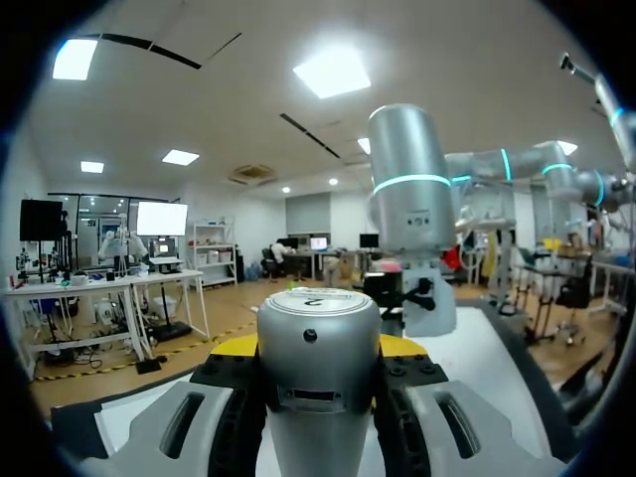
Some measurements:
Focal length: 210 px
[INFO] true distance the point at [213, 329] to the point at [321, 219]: 401 cm
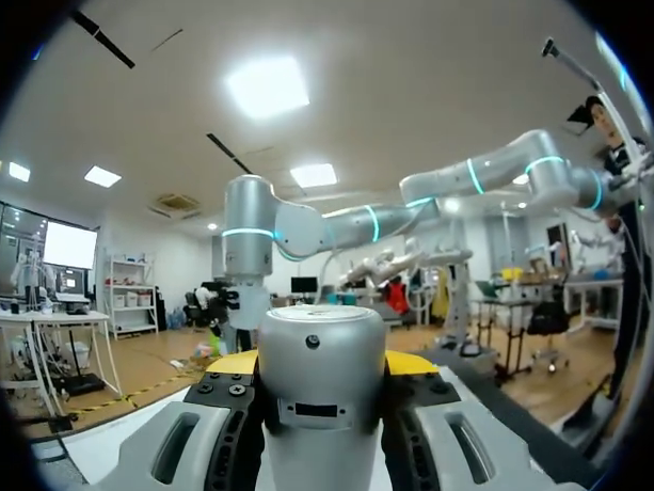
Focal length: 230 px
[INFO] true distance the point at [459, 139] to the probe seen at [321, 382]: 313 cm
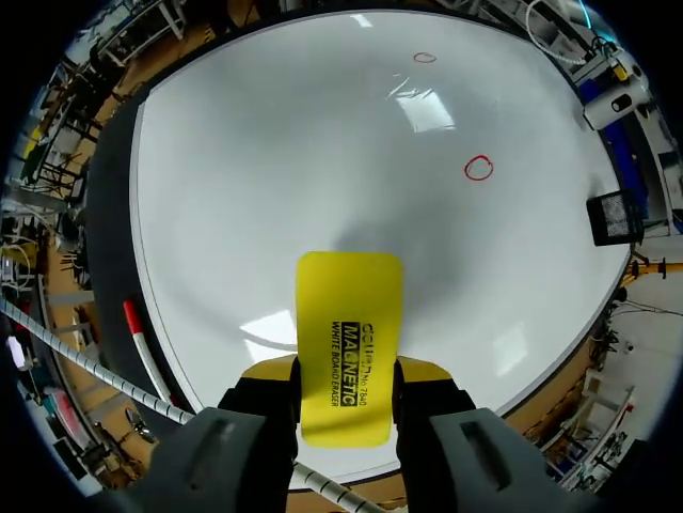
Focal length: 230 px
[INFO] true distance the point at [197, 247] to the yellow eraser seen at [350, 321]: 15 cm
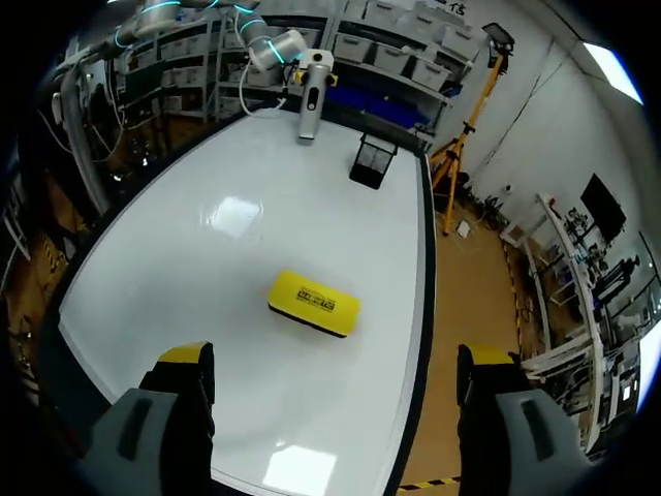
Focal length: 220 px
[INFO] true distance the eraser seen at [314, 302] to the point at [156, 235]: 29 cm
